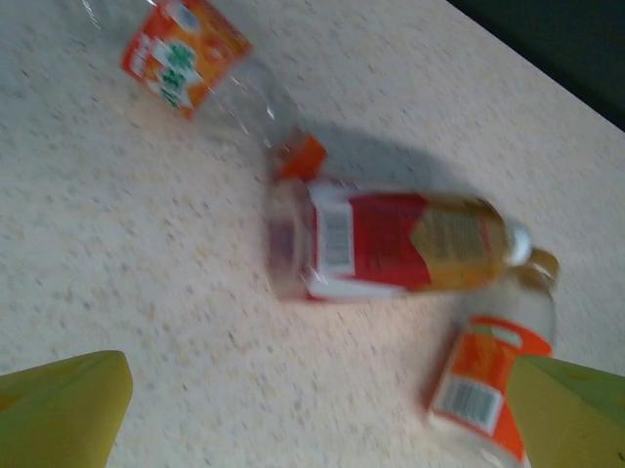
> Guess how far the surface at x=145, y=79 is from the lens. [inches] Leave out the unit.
7.3
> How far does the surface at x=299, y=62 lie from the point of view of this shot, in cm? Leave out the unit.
26.2
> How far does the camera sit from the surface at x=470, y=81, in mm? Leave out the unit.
330
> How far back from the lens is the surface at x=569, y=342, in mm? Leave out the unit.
343
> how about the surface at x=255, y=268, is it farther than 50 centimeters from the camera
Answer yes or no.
no
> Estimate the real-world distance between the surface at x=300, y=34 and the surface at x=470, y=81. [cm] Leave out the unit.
16.1
